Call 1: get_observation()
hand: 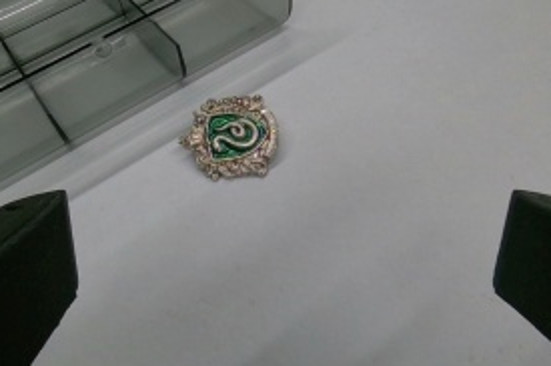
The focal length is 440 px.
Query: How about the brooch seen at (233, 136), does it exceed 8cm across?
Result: No.
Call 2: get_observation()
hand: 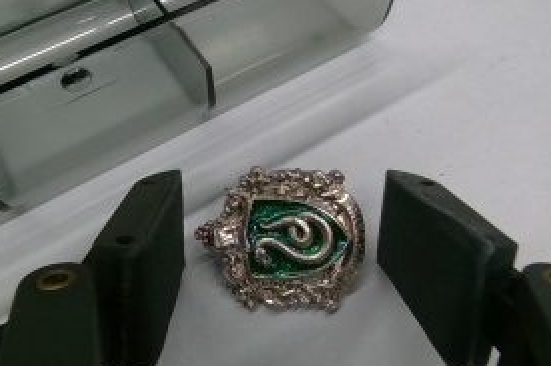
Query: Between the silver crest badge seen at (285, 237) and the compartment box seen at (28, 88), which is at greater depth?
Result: The silver crest badge.
